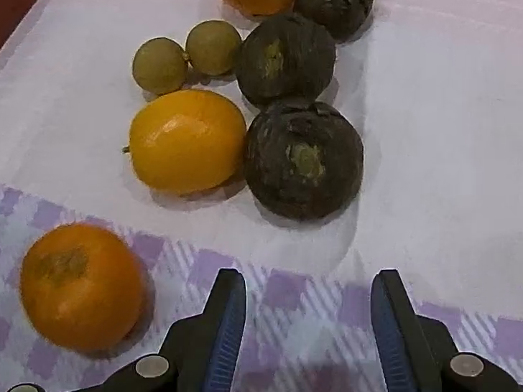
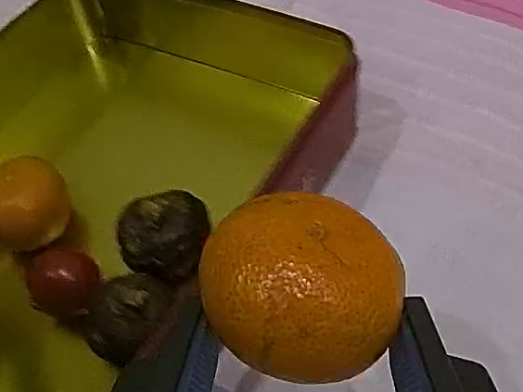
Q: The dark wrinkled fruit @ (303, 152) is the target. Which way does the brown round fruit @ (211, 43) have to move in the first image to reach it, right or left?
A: right
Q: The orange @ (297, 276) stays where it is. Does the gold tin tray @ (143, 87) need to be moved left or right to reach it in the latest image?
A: right
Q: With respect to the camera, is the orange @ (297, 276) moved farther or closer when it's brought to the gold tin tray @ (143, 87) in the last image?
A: farther
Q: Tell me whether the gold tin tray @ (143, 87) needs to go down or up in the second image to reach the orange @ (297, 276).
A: down
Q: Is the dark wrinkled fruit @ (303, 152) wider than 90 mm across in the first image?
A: no
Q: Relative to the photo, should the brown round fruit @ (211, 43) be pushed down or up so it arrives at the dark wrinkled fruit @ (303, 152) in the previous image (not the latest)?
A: down
